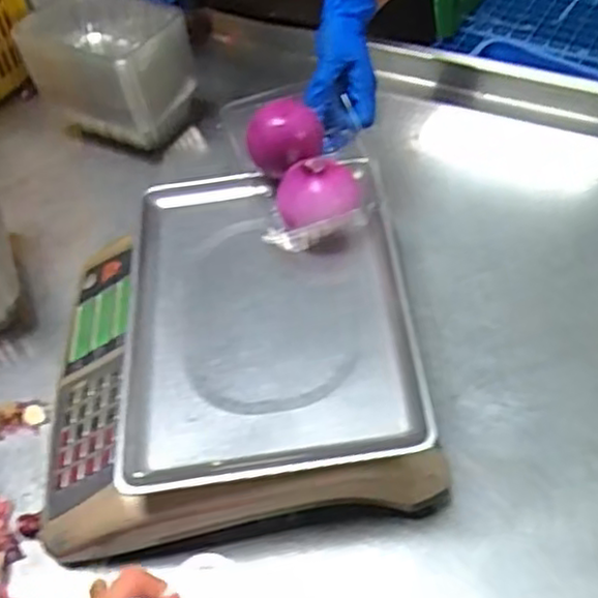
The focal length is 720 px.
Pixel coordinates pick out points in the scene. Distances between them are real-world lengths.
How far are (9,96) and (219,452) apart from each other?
689mm

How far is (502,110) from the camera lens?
967mm

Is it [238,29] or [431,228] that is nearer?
[431,228]

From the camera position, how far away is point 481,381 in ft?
2.279

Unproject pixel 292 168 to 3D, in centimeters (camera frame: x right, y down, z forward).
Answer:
(-0.5, -12.1, 67.4)

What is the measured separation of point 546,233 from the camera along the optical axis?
81.4 cm

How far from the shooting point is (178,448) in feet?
1.877

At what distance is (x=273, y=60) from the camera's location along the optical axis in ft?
3.558

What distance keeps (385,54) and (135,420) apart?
0.641m

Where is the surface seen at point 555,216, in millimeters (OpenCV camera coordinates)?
(303, -97, 834)

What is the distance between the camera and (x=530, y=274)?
766 mm

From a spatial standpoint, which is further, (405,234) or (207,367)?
(405,234)

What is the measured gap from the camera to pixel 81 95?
0.911m

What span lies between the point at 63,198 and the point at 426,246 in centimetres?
48.2

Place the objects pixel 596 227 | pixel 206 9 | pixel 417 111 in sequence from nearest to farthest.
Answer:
pixel 596 227 < pixel 417 111 < pixel 206 9

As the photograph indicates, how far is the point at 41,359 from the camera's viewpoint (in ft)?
2.556

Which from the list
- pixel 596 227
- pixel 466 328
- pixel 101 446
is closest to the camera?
pixel 101 446

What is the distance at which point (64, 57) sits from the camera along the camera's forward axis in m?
0.862

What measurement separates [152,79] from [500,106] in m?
0.455

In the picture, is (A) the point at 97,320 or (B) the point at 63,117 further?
(B) the point at 63,117

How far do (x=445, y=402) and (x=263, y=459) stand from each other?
213 millimetres

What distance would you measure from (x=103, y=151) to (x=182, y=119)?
112 mm

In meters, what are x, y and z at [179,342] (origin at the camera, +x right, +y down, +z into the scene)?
(-0.104, 0.039, 0.642)
